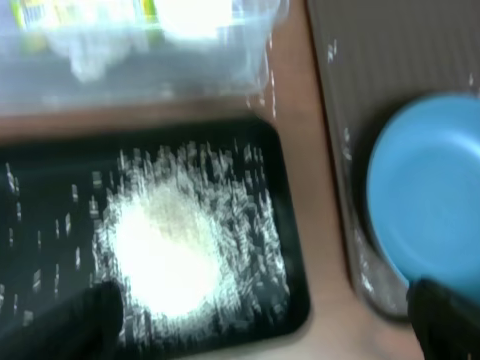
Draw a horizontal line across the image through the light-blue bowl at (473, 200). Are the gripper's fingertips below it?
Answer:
Yes
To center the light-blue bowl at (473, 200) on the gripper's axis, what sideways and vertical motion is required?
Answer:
Right 0.215 metres, down 0.091 metres
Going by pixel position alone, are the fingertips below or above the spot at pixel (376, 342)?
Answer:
Above
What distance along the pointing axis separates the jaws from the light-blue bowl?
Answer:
Approximately 0.218 metres
